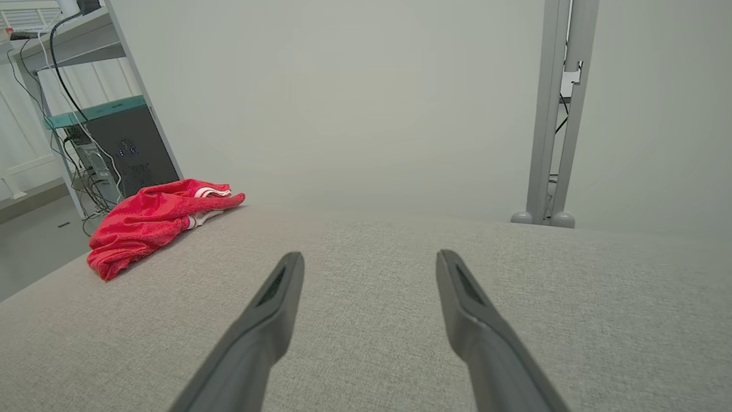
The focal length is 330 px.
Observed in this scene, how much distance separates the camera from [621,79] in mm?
504

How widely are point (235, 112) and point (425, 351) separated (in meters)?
0.794

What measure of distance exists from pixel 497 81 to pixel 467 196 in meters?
0.221

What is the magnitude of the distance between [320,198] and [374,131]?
23.8 centimetres

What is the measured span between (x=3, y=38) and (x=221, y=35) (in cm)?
117.9

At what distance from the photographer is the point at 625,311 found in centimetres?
22.9

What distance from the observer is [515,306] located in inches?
9.65

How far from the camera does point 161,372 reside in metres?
0.236

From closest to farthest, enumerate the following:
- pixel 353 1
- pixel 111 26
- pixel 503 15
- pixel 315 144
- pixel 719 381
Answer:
pixel 719 381
pixel 503 15
pixel 353 1
pixel 315 144
pixel 111 26

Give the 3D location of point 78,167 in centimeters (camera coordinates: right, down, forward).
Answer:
(-130.1, -17.8, 146.7)

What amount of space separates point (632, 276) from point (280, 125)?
72.6 cm

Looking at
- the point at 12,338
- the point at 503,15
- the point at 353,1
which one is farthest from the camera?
the point at 353,1

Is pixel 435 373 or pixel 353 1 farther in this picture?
pixel 353 1

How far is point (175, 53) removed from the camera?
2.729ft

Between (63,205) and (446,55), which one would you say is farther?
(63,205)

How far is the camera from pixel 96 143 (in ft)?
4.712

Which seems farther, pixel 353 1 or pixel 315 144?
pixel 315 144

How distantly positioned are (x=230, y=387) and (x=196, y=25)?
2.989ft

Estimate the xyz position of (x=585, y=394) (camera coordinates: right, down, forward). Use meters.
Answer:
(0.125, 0.107, 0.175)

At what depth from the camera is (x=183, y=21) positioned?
77.7 centimetres

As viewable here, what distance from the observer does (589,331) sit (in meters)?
0.215

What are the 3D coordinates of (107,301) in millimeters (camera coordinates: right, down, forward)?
(-274, 101, 336)

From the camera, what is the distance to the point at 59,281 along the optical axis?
0.411 meters
